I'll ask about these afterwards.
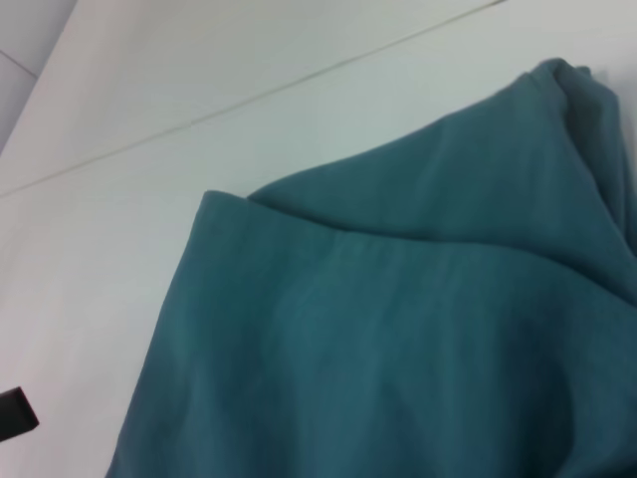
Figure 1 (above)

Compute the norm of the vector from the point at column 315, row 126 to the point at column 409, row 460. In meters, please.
~0.224m

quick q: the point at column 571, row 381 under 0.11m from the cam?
No

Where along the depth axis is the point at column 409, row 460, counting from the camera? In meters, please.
~0.231m

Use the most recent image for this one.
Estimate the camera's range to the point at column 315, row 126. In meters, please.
~0.387m

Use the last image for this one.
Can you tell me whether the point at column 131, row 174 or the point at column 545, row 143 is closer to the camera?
The point at column 545, row 143

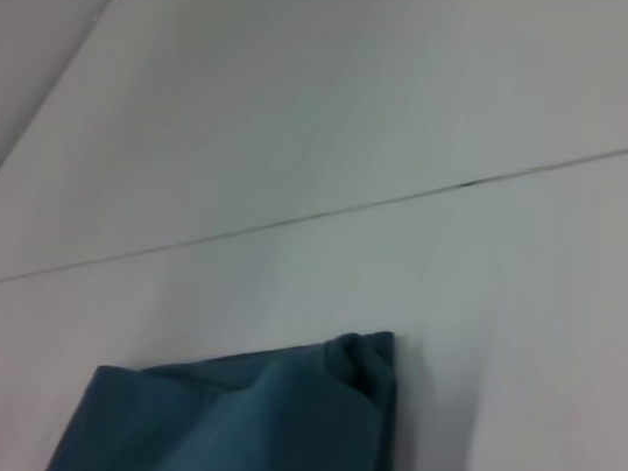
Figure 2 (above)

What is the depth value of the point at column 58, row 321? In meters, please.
~0.600m

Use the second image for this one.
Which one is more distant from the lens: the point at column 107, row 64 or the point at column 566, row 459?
The point at column 107, row 64

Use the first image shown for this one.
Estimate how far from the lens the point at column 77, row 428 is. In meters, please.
~0.397m

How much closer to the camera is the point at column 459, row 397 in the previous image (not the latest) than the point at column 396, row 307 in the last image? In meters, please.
0.156m

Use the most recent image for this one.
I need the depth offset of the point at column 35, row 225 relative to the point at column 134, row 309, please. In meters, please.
~0.221m

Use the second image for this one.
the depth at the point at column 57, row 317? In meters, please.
~0.606m

